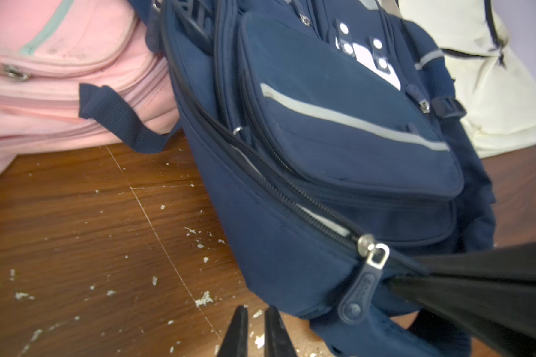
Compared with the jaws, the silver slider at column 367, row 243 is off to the right.
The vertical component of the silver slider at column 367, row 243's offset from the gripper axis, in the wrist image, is 0.016 meters up.
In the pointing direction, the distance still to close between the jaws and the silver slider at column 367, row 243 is 0.016 meters.
